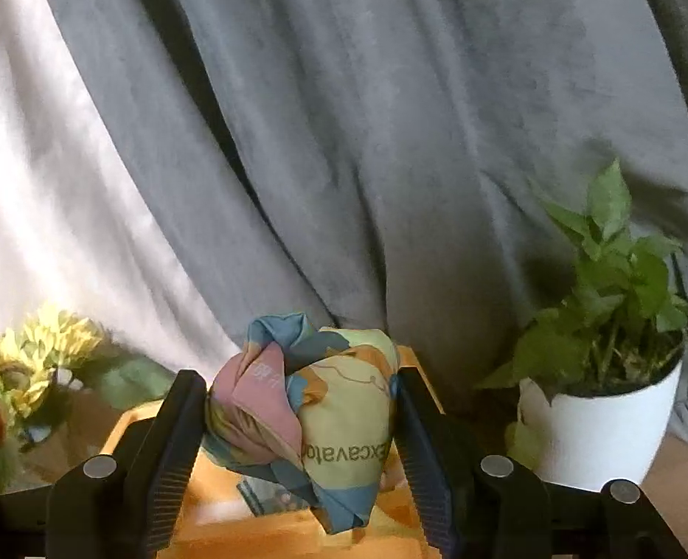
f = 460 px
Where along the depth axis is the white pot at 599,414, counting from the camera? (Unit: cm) 26.2cm.
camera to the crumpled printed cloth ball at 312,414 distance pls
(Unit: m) 0.100m.
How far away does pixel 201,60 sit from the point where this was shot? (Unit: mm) 381mm.
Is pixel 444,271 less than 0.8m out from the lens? Yes.
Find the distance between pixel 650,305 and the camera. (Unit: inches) 9.2in.
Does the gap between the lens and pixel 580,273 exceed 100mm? Yes.
